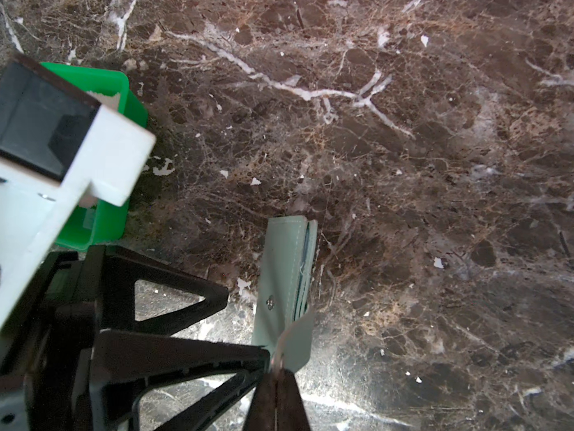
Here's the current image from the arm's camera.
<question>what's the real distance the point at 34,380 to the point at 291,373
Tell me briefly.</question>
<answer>Roughly 7.9 centimeters.</answer>
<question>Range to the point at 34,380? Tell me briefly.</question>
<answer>7.9 centimeters, roughly.</answer>
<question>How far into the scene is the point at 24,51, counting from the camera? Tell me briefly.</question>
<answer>About 27.9 centimeters from the camera.</answer>
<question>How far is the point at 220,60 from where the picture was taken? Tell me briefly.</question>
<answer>Roughly 24.6 centimeters.</answer>
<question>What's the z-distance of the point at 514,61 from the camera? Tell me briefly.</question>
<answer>Roughly 21.3 centimeters.</answer>
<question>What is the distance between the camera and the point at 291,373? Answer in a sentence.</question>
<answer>The point at 291,373 sits about 8.5 centimeters away.</answer>
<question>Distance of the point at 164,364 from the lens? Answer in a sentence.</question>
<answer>It's roughly 9.5 centimeters from the lens.</answer>
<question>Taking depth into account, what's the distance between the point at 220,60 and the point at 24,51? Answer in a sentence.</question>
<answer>It's about 21.7 centimeters.</answer>
